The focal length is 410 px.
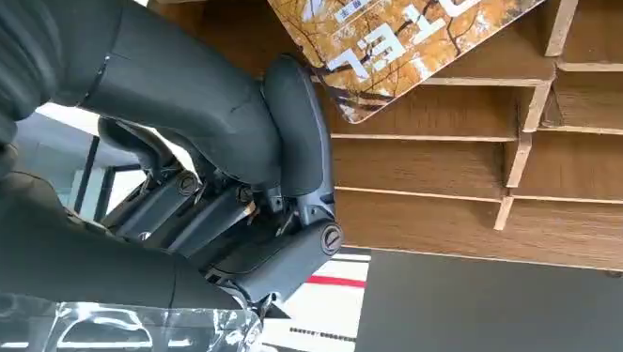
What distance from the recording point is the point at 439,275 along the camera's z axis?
27.0 cm

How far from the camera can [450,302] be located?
0.262 m

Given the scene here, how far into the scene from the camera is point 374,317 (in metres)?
0.277

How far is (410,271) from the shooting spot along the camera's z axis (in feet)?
0.913
